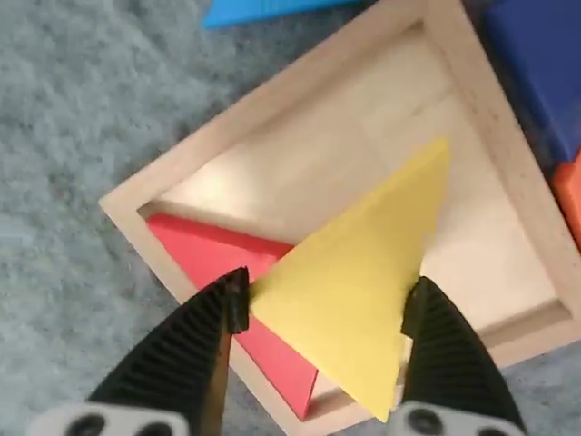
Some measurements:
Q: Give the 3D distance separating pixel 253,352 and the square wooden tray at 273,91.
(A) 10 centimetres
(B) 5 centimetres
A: A
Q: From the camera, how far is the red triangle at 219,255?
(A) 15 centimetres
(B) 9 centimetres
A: A
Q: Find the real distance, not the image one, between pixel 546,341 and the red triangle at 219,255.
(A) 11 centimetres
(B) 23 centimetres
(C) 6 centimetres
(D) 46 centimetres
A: A
